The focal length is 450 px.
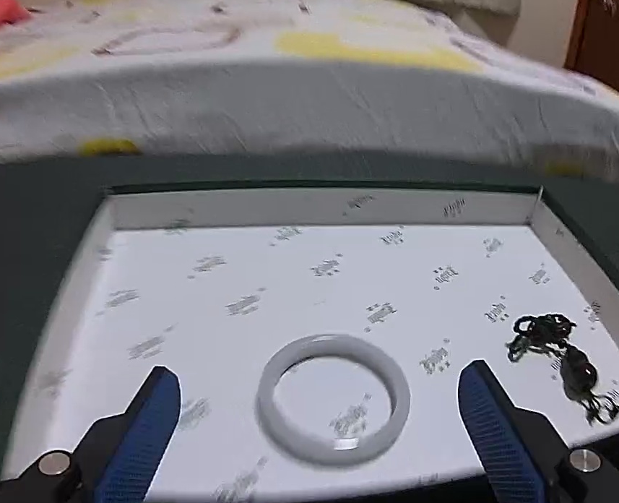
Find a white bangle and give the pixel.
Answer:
(335, 401)

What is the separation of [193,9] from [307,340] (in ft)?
3.237

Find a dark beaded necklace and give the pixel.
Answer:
[559, 351]

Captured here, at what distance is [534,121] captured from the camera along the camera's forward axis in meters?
0.484

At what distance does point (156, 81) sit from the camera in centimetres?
45.4

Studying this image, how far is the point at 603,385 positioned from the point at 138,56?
58.4 centimetres

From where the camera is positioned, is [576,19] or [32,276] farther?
[576,19]

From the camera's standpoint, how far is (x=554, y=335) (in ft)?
0.738

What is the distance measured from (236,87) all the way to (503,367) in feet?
1.279

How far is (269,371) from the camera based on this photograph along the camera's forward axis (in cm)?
20.0

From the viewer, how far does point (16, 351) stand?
208 millimetres

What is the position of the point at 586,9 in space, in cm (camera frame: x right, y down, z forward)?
(132.1, -117.4, 158.5)

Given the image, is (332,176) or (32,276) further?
(332,176)

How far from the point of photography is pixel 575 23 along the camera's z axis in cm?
166.5

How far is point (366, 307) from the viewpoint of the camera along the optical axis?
0.251 meters

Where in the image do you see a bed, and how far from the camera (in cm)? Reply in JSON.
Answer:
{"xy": [199, 77], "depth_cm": 45.5}

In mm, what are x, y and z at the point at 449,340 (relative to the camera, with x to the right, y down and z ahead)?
(77, 49, 233)

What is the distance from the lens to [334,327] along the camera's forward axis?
9.30 inches

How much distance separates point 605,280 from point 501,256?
79 millimetres

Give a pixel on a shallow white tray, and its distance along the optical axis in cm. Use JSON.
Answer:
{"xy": [588, 272], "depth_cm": 26.2}

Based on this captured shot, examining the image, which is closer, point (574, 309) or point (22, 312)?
point (22, 312)
